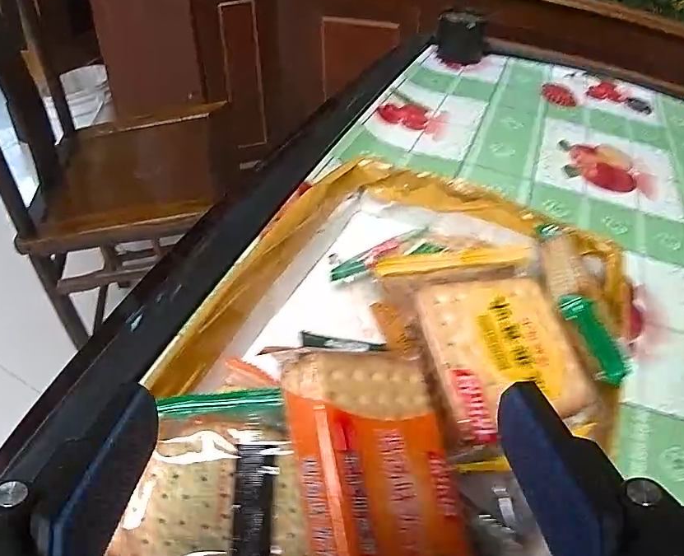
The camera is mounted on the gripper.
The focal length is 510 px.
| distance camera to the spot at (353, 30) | 117.6 centimeters |
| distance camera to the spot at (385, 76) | 49.3 centimeters |
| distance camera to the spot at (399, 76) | 50.0 centimeters |
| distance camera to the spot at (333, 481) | 13.2 centimeters |
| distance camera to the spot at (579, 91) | 49.4 centimeters |
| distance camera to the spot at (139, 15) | 117.0 centimeters |
